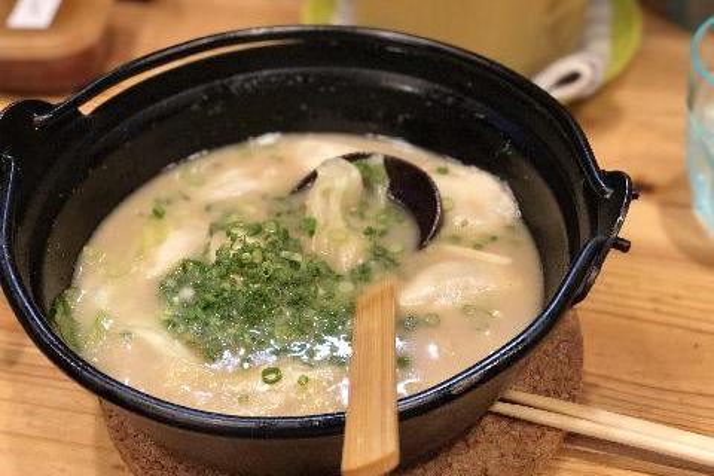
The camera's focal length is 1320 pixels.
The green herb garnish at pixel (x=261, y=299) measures 67 mm across.
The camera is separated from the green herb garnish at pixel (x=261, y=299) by 456 mm.
